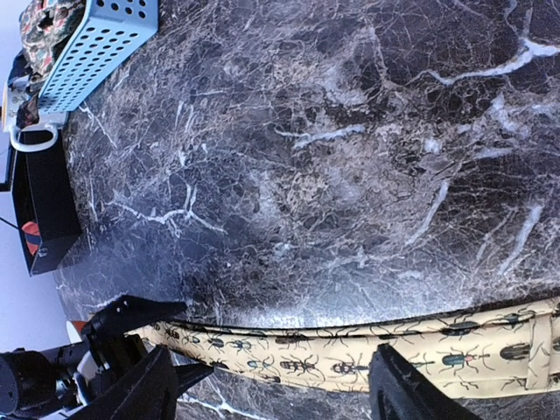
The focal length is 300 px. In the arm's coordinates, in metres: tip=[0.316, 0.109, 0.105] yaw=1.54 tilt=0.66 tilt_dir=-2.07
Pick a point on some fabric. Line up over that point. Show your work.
Fabric: pixel (493, 353)
Spot straight below the gripper: (364, 274)
Error right in the picture ≈ 0.087 m
Error up in the picture ≈ -0.031 m
Picture right, in the arm's axes = (cos(yaw), sin(yaw)) = (cos(1.54), sin(1.54)) = (0.031, 1.000)
Picture up, in the arm's axes = (-sin(yaw), cos(yaw)) = (-1.000, 0.031)
Move = error right × picture right + error up × picture up = 0.087 × (0.031, 1.000) + (-0.031) × (-1.000, 0.031) = (0.034, 0.086) m
Goal = tip + move = (0.316, 0.109) + (0.034, 0.086) = (0.350, 0.195) m
Length of the move = √(0.034² + 0.086²) = 0.092 m
Lined up before the move (within 0.02 m)? 0.092 ≥ 0.02, so no
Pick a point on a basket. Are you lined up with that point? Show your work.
Basket: pixel (115, 26)
Spot straight below the gripper: (364, 274)
Error right in the picture ≈ -0.203 m
Error up in the picture ≈ 0.197 m
Picture right, in the arm's axes = (cos(yaw), sin(yaw)) = (cos(1.54), sin(1.54)) = (0.031, 1.000)
Picture up, in the arm's axes = (-sin(yaw), cos(yaw)) = (-1.000, 0.031)
Move = error right × picture right + error up × picture up = -0.203 × (0.031, 1.000) + 0.197 × (-1.000, 0.031) = (-0.203, -0.197) m
Goal = tip + move = (0.316, 0.109) + (-0.203, -0.197) = (0.113, -0.088) m
Length of the move = √((-0.203)² + (-0.197)²) = 0.283 m
Lined up (within 0.02 m)? 0.283 ≥ 0.02, so no
